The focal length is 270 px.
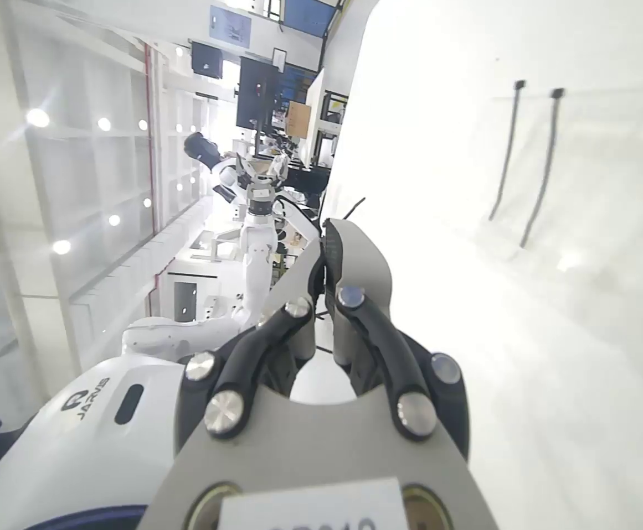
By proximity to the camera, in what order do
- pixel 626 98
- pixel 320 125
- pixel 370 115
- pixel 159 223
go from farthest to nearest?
1. pixel 159 223
2. pixel 320 125
3. pixel 370 115
4. pixel 626 98

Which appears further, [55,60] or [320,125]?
[55,60]

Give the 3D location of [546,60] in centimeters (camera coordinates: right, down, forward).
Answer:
(16.4, -14.9, 16.1)

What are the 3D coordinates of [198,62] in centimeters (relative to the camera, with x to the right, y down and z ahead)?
(-230.1, -384.4, 440.6)

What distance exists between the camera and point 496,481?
18.2 cm

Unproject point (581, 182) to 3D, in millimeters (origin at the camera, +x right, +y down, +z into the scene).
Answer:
(159, -51, 141)

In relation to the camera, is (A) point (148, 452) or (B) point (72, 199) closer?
(A) point (148, 452)

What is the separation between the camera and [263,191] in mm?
631

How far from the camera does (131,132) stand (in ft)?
17.45

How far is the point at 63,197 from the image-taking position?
14.257ft

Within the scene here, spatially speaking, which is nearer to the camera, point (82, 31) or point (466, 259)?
point (466, 259)

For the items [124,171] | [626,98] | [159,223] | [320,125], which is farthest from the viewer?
[159,223]

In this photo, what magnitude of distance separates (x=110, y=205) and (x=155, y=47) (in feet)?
11.52

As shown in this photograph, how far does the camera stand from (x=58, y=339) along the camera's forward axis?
4799mm

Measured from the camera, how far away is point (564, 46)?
15.0 cm

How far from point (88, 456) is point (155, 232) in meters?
6.80

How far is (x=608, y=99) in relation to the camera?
12.8 centimetres

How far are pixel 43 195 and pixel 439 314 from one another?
6140 millimetres

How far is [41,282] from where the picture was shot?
4322mm

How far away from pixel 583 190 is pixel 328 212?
0.63m

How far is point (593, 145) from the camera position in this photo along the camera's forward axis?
135mm

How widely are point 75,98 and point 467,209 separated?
22.255 ft

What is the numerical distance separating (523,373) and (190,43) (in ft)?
20.85
